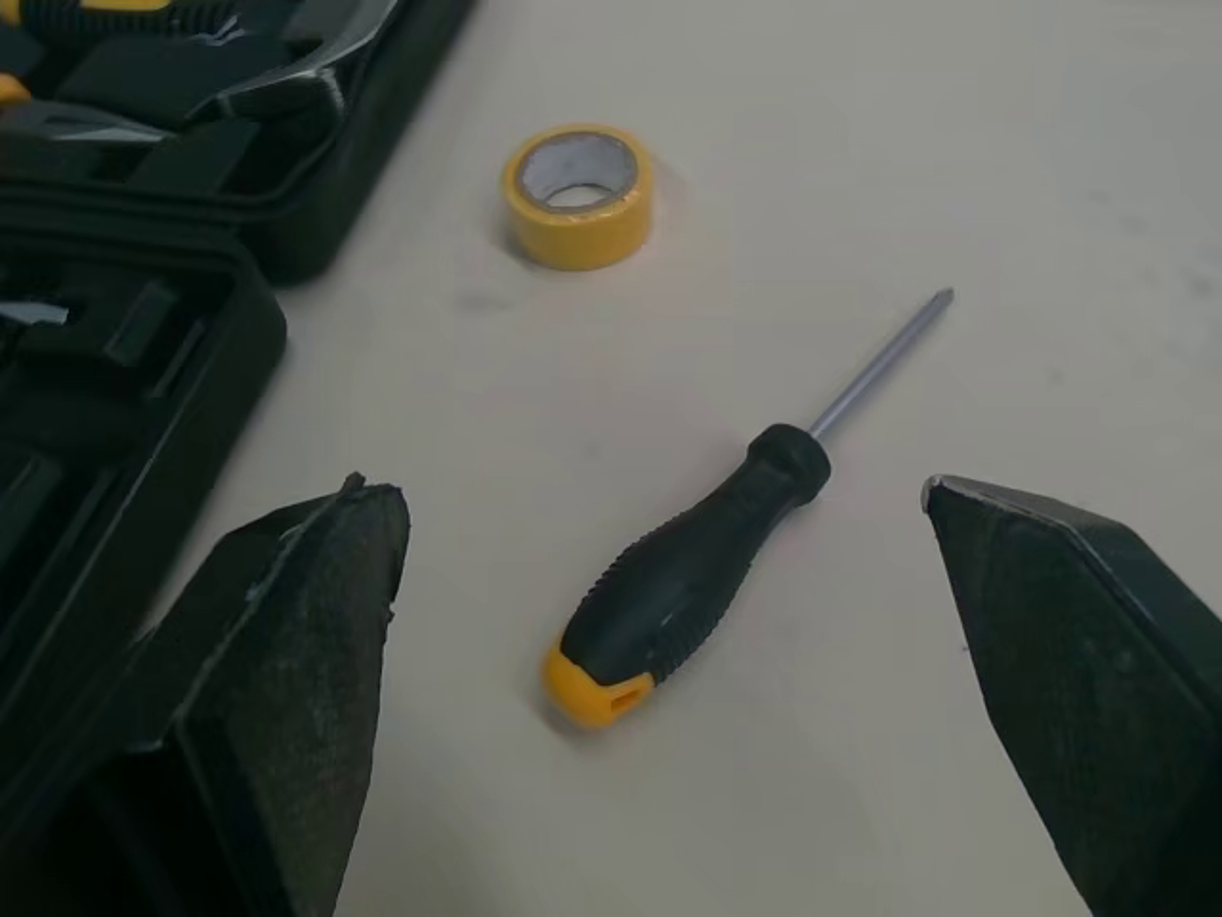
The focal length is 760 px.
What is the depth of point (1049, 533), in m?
0.07
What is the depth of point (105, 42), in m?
0.29
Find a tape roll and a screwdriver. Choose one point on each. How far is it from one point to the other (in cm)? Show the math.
Tape roll: at (566, 237), depth ≈ 23.1 cm
Screwdriver: at (655, 606), depth ≈ 16.2 cm
Difference in the image plane ≈ 10.2 cm
Depth difference = 23.1 - 16.2 = 6.9 cm
Straight-line distance = √(difference in the image plane² + depth difference²) = √(10.2² + 6.9²) = 12.3 cm
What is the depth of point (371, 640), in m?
0.08
